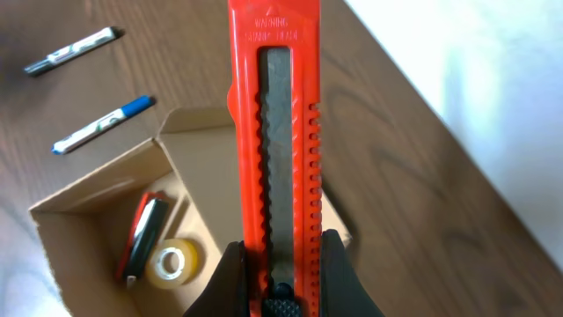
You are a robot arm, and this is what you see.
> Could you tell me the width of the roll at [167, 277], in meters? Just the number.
0.059
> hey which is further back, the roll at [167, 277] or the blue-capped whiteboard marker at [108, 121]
blue-capped whiteboard marker
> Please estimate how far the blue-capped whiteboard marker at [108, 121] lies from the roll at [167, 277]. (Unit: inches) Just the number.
8.7
